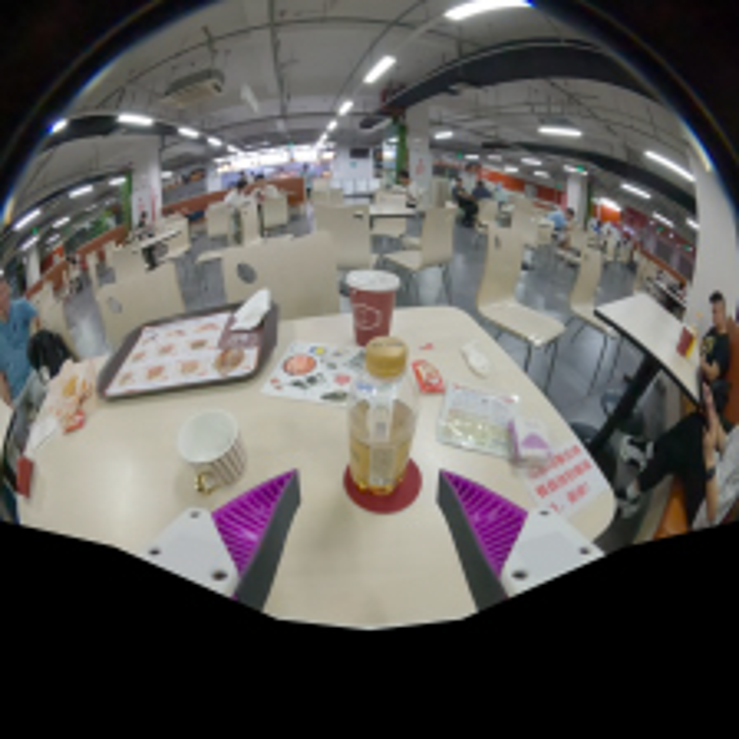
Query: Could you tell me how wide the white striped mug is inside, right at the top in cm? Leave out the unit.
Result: 7.2
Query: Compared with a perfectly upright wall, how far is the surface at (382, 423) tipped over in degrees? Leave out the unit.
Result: 17
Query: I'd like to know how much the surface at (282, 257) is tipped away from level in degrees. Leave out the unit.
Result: 74
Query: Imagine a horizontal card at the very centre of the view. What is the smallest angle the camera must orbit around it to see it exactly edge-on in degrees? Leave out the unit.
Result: 38
